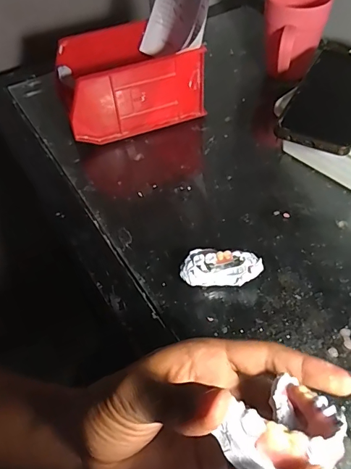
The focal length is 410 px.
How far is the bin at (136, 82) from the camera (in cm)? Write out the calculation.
Edge pixels: (57, 79), (204, 79)
Actual span ≈ 18.1 cm
Apparent span = 204 - 57 = 147 px
Distance from the camera = focal length · actual span / apparent span = 410 · 18.1 / 147 = 50.5 cm
